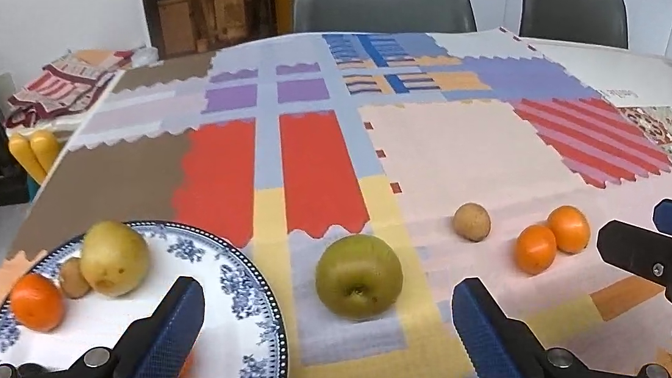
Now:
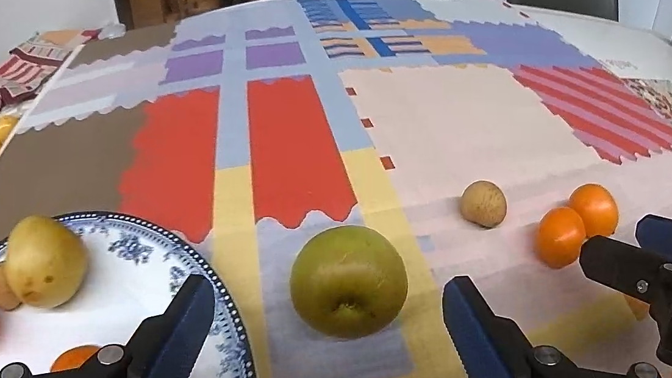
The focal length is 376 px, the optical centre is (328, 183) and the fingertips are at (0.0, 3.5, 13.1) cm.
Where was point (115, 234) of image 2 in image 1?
[172, 239]
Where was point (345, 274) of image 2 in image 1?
[355, 269]
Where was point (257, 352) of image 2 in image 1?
[288, 328]
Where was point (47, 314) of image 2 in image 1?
[111, 301]
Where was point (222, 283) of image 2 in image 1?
[262, 277]
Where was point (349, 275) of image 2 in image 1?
[358, 270]
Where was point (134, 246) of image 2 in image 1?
[189, 248]
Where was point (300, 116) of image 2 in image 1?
[325, 146]
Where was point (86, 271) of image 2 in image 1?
[148, 266]
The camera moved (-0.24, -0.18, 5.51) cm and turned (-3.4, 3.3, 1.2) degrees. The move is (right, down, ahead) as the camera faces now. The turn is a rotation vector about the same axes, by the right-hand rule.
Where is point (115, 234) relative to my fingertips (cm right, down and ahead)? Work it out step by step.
Same point in image 1: (172, 239)
Lens distortion: too large to triangulate
Depth by eye ≈ 18.8 cm
Right of the camera ≈ -12.1 cm
Down from the camera ≈ 2.9 cm
From the fingertips = (right, down, depth) - fingertips = (-12.1, 2.9, 18.8) - (0.0, 3.5, 13.1) = (-12.1, -0.6, 5.7) cm
Is that point where the fingertips would close? no
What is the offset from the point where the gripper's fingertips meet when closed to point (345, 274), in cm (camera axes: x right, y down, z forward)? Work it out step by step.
Same point in image 1: (355, 269)
Lens distortion: small
Corrected for the turn = (355, 269) rotated by (3.4, -3.3, -1.2) degrees = (335, 245)
Parallax in y = 245 - 274 = -29 px
Pixels from centre = 245 - 183 = 62 px
Depth = (focal length × move down - pixels from centre × move ahead) / parallax = (376 × (-0.18) - 62 × 5.51) / (-29) = (-67.68 - 341.62) / (-29) = -409.3 / (-29) = 14.1 cm
Right of the camera = (x - centre x) × depth / focal length = (345 - 328) × 14.1 / 376 = 0.6 cm
Down from the camera = (y - centre y) × depth / focal length = (274 - 183) × 14.1 / 376 = 3.4 cm
From the fingertips = (right, down, depth) - fingertips = (0.6, 3.4, 14.1) - (0.0, 3.5, 13.1) = (0.6, -0.1, 1.0) cm
Is that point where the fingertips would close? maybe
